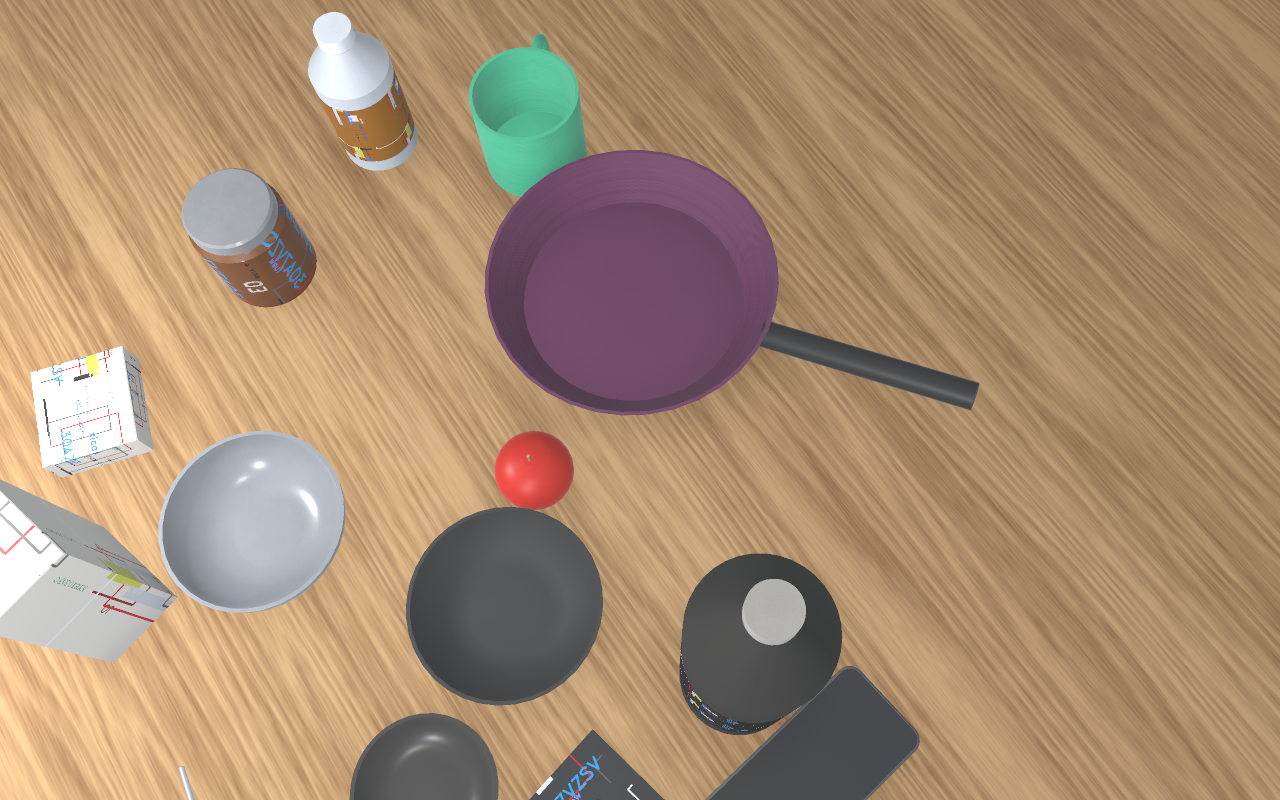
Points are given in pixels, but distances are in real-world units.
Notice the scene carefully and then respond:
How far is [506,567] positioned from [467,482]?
7.8 cm

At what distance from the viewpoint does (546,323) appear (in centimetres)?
91.3

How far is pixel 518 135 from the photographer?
97.7 cm

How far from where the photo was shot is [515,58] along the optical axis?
912 millimetres

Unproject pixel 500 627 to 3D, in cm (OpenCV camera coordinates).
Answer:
(-10.7, 17.4, 82.7)

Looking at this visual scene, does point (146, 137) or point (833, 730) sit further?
point (146, 137)

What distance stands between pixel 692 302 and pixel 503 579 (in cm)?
27.9

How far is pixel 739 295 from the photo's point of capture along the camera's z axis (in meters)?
0.917

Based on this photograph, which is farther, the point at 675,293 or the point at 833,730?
the point at 675,293

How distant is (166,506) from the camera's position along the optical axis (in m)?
0.827

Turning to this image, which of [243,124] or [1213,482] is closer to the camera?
[1213,482]

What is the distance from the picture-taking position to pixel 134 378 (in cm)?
89.3

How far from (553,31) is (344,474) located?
46.1cm

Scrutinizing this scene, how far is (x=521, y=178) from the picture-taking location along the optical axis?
0.929 metres

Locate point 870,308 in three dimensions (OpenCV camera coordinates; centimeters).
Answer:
(19.5, -7.7, 91.4)

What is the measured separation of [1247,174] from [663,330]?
1.750 feet

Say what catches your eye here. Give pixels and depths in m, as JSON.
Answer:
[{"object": "box", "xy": [91, 412], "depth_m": 0.868}, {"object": "jar", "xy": [249, 237], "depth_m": 0.831}]

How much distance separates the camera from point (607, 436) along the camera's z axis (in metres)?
0.881
